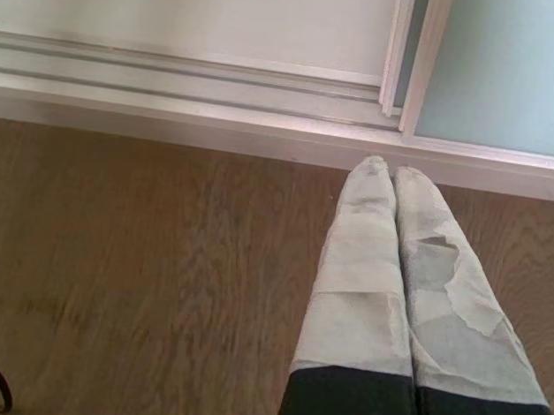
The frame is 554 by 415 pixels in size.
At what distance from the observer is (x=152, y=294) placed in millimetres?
671

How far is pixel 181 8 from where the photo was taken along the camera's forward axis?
0.775 metres

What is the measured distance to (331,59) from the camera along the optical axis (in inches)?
28.94

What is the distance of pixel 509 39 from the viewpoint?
0.511 m

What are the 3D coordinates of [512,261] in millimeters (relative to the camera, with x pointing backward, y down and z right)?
(-681, 68, 295)

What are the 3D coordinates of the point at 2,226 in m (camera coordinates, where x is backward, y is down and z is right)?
(-0.713, 0.023, -0.326)

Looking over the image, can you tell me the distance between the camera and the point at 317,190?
0.728 m

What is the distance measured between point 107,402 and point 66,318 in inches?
4.22

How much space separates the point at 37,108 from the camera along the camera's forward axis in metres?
0.758

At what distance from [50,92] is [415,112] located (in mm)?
445

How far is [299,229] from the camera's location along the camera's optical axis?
0.704 m

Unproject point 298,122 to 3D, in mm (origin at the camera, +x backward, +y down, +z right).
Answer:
(-702, -105, 28)

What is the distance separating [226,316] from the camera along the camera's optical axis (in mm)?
657

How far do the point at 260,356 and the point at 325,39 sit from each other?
41.3 cm

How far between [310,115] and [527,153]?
26.7cm

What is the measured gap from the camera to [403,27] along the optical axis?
1.860 feet

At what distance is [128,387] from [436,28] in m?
0.485

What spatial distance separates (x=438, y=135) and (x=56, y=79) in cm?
47.4

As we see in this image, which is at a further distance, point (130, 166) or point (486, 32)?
point (130, 166)

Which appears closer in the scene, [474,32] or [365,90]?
[474,32]

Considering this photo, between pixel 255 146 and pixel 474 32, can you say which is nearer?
pixel 474 32
